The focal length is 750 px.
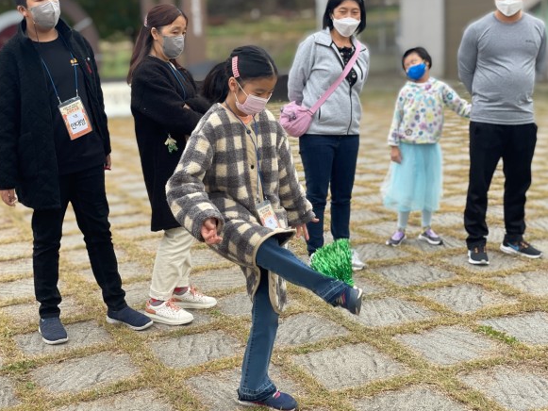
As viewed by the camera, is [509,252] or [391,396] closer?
[391,396]

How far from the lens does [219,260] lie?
506 centimetres

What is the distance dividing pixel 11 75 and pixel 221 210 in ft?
4.35

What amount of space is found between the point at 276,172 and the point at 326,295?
600 millimetres

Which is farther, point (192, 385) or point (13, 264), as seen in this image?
point (13, 264)

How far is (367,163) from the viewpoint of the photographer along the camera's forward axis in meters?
8.69

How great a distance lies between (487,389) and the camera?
3.03 metres

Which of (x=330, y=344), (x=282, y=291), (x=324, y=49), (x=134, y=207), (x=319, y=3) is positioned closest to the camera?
(x=282, y=291)

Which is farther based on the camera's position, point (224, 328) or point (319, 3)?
point (319, 3)

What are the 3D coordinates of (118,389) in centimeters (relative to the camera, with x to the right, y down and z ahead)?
(-65, 77, 314)

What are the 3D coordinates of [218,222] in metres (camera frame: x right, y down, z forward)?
(-0.20, 0.06, 2.64)

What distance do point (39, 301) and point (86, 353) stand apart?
18.1 inches

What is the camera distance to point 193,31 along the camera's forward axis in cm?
1685

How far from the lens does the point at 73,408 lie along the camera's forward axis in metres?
2.99

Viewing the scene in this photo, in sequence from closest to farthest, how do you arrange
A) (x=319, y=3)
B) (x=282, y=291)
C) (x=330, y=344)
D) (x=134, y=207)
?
(x=282, y=291)
(x=330, y=344)
(x=134, y=207)
(x=319, y=3)

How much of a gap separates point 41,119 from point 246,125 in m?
1.14

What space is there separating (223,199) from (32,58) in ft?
4.24

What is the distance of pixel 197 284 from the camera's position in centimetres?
458

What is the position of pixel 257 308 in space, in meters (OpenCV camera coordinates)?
(-0.06, 0.39, 2.84)

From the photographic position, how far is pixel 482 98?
470 cm

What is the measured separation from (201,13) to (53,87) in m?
14.1

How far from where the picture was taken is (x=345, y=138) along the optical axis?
4.55 m

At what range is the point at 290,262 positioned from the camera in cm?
261
